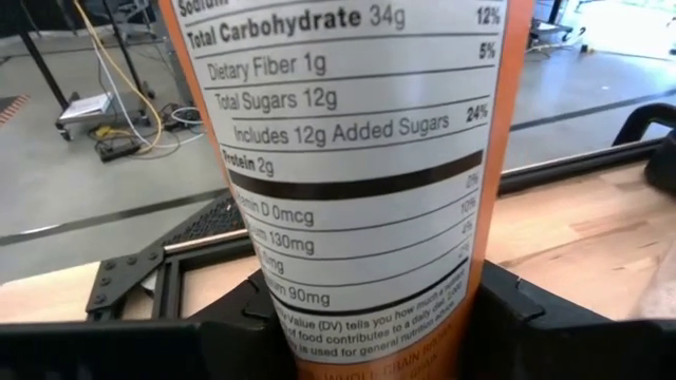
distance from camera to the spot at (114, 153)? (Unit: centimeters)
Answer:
Roughly 227.0 centimeters
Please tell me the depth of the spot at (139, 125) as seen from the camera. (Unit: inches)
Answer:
Roughly 102.0 inches
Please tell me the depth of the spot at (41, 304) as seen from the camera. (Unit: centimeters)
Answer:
Roughly 34.7 centimeters
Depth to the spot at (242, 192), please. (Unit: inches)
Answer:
Roughly 2.1 inches
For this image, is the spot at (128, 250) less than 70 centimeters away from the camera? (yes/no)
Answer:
No
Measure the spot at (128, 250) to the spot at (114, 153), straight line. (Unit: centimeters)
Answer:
Roughly 99.2 centimeters
